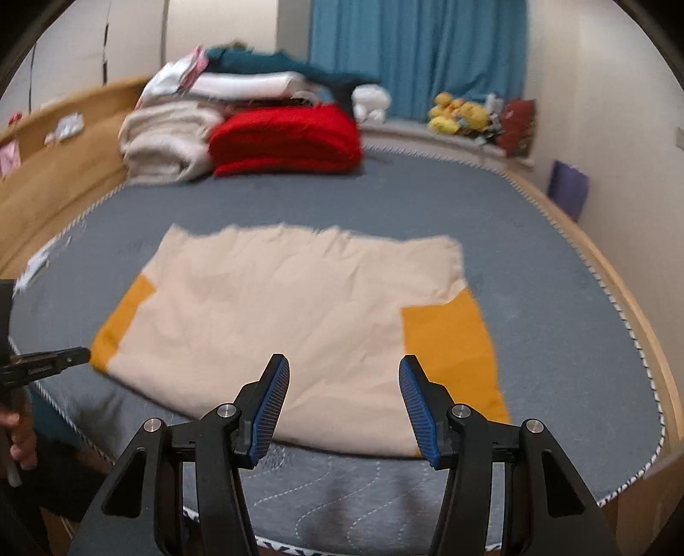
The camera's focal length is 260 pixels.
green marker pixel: Not in view
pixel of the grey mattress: 555,265
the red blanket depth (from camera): 31 inches
